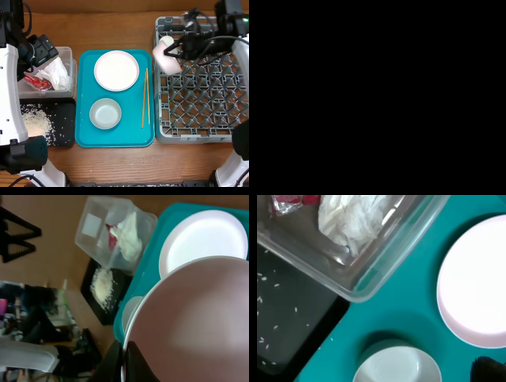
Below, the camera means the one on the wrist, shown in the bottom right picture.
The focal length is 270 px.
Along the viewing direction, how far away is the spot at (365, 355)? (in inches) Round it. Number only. 15
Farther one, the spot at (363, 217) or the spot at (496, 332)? spot at (496, 332)
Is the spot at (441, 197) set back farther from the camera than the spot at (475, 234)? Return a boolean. False
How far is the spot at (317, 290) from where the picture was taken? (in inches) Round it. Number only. 14
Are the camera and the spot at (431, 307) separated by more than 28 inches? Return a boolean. False
